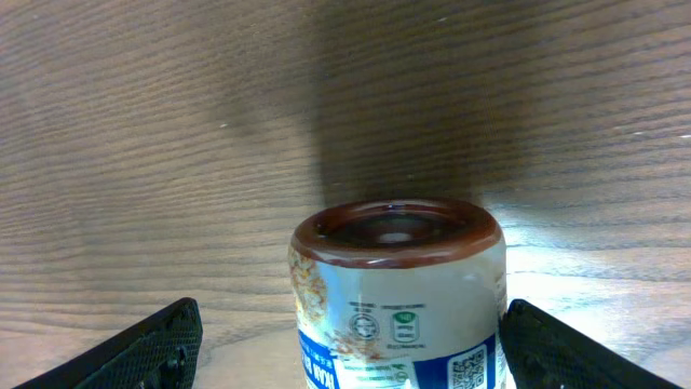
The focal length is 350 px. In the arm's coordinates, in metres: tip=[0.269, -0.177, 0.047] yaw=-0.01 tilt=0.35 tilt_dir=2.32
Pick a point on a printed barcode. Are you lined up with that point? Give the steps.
Printed barcode: pixel (469, 367)
Where the gripper would land: (345, 318)
Offset right in the image ≈ 0.032 m
Offset up in the image ≈ -0.006 m
Image right, in the arm's axes = (cos(yaw), sin(yaw)) = (cos(-0.01), sin(-0.01)) = (1.000, -0.010)
Image up, in the arm's axes = (-sin(yaw), cos(yaw)) = (0.010, 1.000)
Move = offset right · image right + offset up · image up = 0.032 · (1.000, -0.010) + (-0.006) · (0.010, 1.000) = (0.032, -0.006) m
Target = tip + move = (0.269, -0.177) + (0.032, -0.006) = (0.301, -0.183) m
Length of the move = √(0.032² + (-0.006)²) = 0.033 m
Lined up (within 0.02 m)? 0.033 ≥ 0.02, so no
